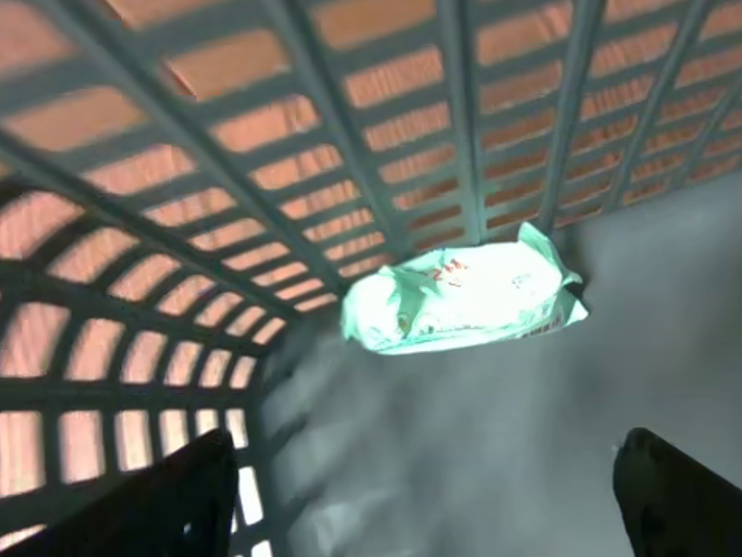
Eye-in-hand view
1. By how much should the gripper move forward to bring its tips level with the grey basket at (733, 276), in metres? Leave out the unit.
0.167
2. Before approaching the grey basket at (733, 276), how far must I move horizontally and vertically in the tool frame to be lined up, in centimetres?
right 16.2, down 4.4
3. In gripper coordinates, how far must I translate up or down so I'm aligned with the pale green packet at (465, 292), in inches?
down 1.6
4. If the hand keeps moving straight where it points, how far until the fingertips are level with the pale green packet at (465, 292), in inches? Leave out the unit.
5.5
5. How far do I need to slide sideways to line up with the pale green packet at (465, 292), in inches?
right 0.8
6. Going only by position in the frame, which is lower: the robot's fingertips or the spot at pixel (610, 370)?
the robot's fingertips
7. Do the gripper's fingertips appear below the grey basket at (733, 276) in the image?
yes
